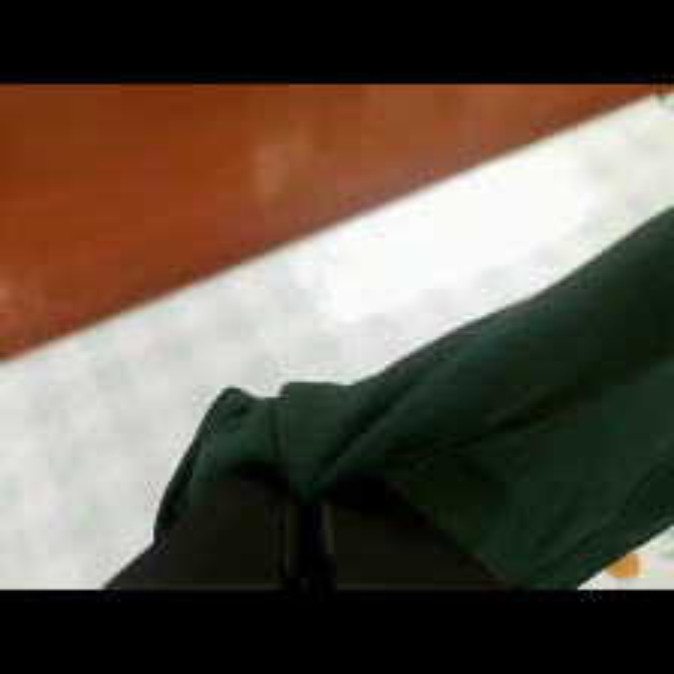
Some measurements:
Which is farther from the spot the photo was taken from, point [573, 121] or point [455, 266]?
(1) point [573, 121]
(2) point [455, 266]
1

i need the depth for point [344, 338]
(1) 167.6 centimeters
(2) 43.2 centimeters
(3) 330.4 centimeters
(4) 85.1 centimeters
4

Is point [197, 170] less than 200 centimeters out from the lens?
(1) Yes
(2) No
1

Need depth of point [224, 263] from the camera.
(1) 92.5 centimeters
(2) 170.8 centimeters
1

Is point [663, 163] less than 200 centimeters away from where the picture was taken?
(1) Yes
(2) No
1

